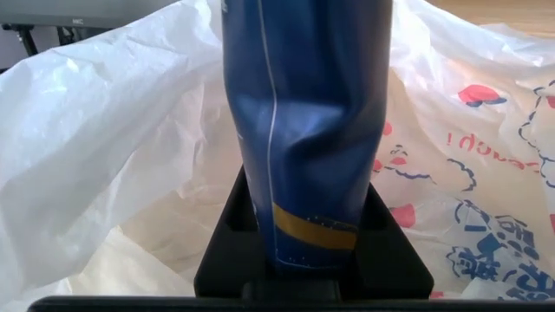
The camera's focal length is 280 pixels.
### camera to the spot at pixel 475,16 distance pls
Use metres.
0.36 metres

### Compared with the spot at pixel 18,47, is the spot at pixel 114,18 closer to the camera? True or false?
true

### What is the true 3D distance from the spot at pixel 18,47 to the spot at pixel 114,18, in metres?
0.64 metres

